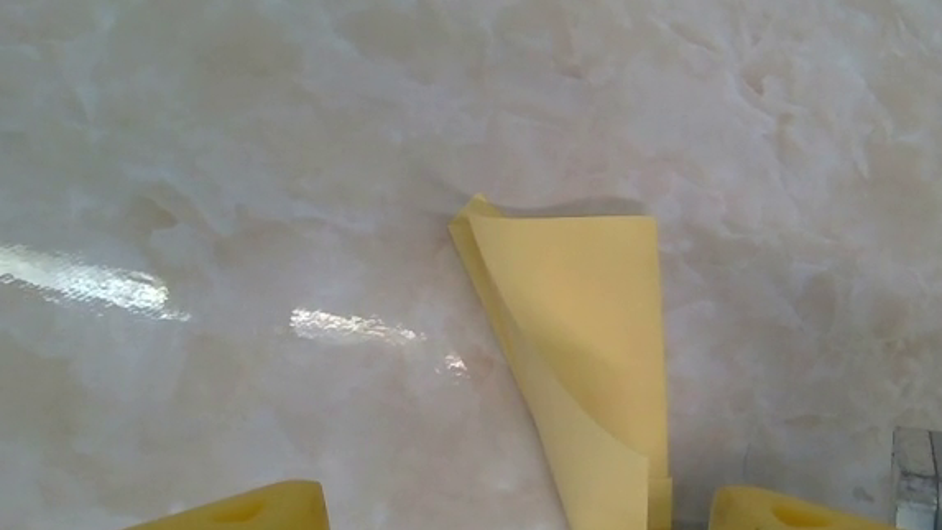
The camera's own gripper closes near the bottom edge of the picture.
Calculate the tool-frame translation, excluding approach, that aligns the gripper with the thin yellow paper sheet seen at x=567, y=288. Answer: Right 1.7 cm, down 3.3 cm
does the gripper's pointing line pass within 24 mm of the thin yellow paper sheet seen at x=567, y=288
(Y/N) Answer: N
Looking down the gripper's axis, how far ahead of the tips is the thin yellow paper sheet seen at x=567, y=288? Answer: Approximately 13.7 cm
